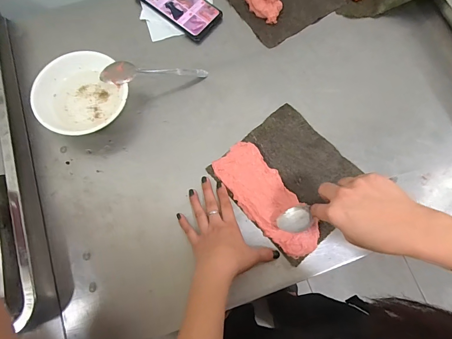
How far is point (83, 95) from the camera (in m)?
0.468
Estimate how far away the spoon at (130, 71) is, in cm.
50.8
